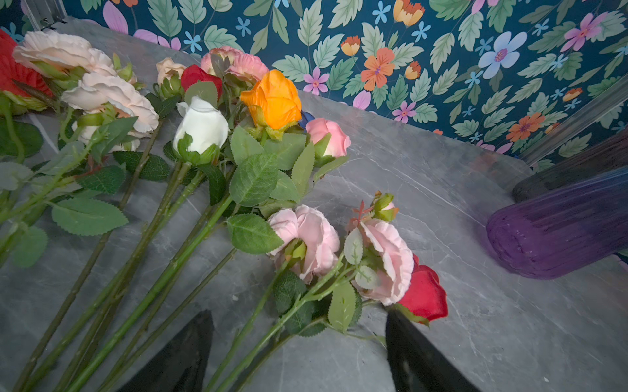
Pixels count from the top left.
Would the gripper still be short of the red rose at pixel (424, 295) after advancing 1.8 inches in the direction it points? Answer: Yep
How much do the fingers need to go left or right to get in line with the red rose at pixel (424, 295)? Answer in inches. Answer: Right 4.7 inches
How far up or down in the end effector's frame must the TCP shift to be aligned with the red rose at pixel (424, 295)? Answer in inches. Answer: Down 3.3 inches
